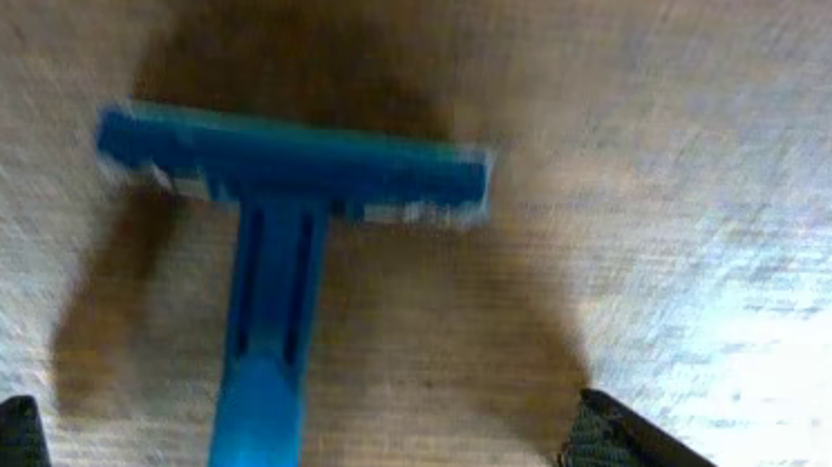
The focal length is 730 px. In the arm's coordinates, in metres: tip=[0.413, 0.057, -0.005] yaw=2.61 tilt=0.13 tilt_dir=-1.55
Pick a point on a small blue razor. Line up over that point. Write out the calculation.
Small blue razor: at (303, 175)
Spot straight below the gripper: (305, 433)
Error right in the picture ~ 0.000 m
Error up in the picture ~ 0.038 m
Picture right, in the arm's axes = (cos(yaw), sin(yaw)) = (cos(2.61), sin(2.61)) = (-0.862, 0.507)
Picture up, in the arm's axes = (-sin(yaw), cos(yaw)) = (-0.507, -0.862)
Move = error right * picture right + error up * picture up = 0.000 * (-0.862, 0.507) + 0.038 * (-0.507, -0.862) = (-0.019, -0.033) m
New position = tip + move = (0.413, 0.057) + (-0.019, -0.033) = (0.394, 0.024) m
Distance to move = sqrt((-0.019)**2 + (-0.033)**2) = 0.038 m
Already lined up (within 0.02 m)? 0.038 >= 0.02, so no
